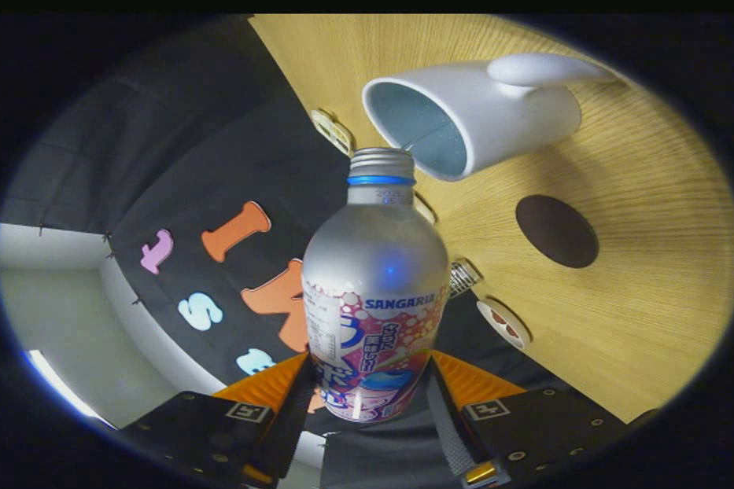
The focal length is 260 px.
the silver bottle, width 59 millimetres.
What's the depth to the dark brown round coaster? 186 millimetres.
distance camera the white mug 67 millimetres.
